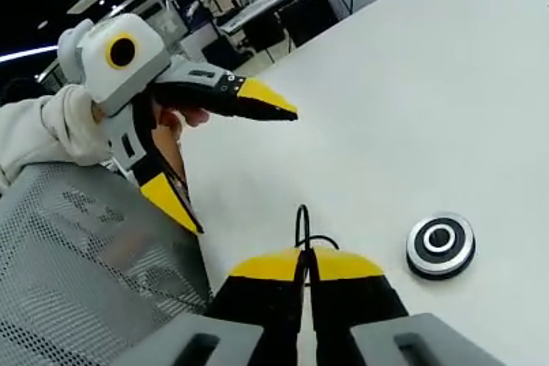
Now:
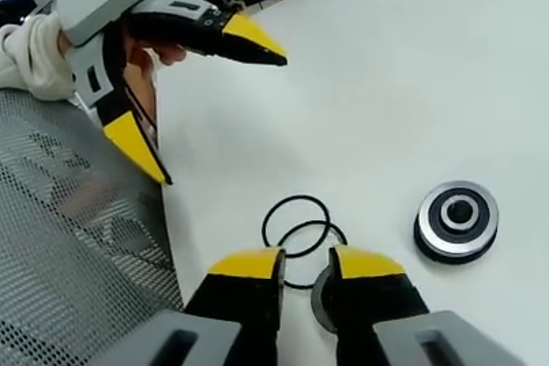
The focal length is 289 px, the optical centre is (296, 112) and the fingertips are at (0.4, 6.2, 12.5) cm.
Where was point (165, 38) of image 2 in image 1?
[188, 103]
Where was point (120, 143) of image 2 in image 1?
[156, 201]
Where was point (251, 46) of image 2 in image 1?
[264, 106]
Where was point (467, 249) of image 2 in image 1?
[447, 267]
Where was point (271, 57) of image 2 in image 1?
[283, 114]
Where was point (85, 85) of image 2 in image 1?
[120, 150]
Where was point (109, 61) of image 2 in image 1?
[140, 129]
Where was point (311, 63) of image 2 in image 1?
[319, 114]
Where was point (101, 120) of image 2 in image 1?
[138, 181]
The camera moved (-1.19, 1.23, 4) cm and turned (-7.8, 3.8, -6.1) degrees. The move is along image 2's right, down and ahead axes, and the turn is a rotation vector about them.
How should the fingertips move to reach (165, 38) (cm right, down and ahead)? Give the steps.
In image 1: (188, 103)
Lens distortion: too large to triangulate
Depth ≈ 19.7 cm
Right of the camera ≈ -9.8 cm
Down from the camera ≈ -5.6 cm
From the fingertips = (right, down, depth) - fingertips = (-9.8, -5.6, 19.7) - (0.4, 6.2, 12.5) = (-10.2, -11.8, 7.2) cm
Is that point where the fingertips would close? no
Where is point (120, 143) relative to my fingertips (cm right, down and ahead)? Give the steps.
In image 1: (156, 201)
Lens distortion: too large to triangulate
Depth ≈ 13.5 cm
Right of the camera ≈ -9.5 cm
Down from the camera ≈ 1.7 cm
From the fingertips = (right, down, depth) - fingertips = (-9.5, 1.7, 13.5) - (0.4, 6.2, 12.5) = (-9.9, -4.5, 1.0) cm
Is that point where the fingertips would close? no
